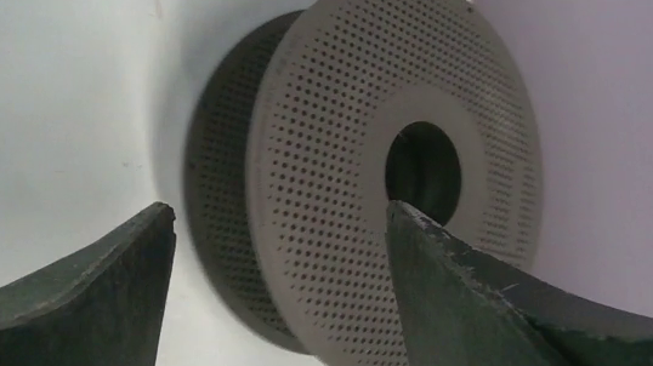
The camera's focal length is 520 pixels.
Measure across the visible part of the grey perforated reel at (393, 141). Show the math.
True size ≈ 20.4 cm
Opposite edges: (234, 312), (494, 33)
Size in the image = √((494 − 234)² + (312 − 33)²) = 381 px
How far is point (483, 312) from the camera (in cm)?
8.0
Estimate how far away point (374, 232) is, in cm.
23.3
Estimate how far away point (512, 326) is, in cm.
7.0
